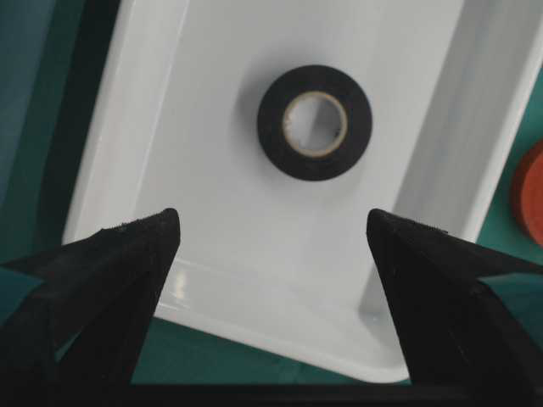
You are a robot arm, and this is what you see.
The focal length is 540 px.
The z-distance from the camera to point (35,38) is 32 cm.
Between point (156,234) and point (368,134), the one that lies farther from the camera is point (368,134).
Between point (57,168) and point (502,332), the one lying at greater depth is point (57,168).
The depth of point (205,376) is 36 cm.
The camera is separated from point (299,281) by 34 cm.
